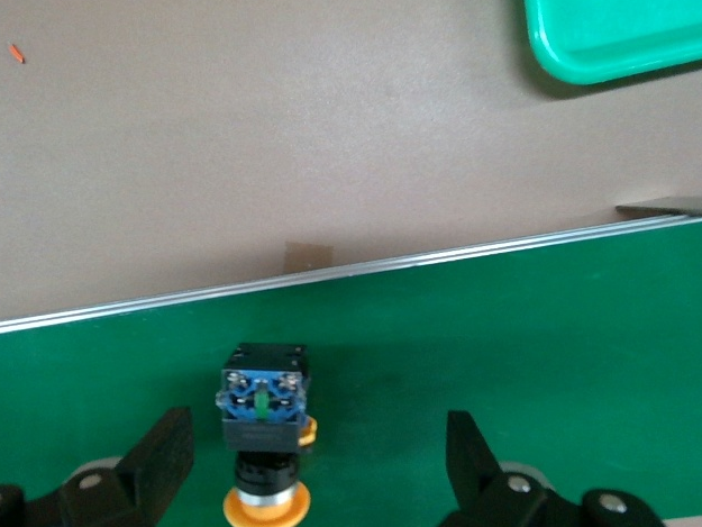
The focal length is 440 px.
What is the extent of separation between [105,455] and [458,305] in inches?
7.53

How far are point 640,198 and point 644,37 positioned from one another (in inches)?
3.50

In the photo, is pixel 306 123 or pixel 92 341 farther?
pixel 306 123

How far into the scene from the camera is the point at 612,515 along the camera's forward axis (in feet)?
0.30

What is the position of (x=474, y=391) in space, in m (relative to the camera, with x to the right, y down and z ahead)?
(0.059, 0.061, 0.207)

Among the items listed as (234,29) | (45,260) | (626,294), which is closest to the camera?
(626,294)

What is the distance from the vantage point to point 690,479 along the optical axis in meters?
0.21

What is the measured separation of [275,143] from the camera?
0.26 m

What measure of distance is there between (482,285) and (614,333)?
0.220 ft

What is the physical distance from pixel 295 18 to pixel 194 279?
0.17 m

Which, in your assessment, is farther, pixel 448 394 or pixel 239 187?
pixel 239 187

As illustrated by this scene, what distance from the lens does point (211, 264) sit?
27.1 centimetres

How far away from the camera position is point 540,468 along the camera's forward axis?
212 millimetres

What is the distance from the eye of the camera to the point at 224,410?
15.7 cm

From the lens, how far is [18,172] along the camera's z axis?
0.865 feet

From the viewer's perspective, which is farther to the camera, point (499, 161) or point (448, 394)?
point (499, 161)

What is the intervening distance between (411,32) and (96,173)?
0.672 feet

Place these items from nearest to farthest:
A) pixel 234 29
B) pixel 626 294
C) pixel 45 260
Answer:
pixel 626 294 → pixel 234 29 → pixel 45 260

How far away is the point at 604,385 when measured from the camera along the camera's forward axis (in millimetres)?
205

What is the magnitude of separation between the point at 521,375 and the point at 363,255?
0.11 metres

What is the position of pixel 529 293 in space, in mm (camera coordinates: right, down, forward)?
(82, 14, 199)

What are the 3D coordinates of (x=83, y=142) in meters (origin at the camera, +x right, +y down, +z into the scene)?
(-0.161, -0.073, 0.259)

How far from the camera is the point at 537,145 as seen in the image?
0.25 metres
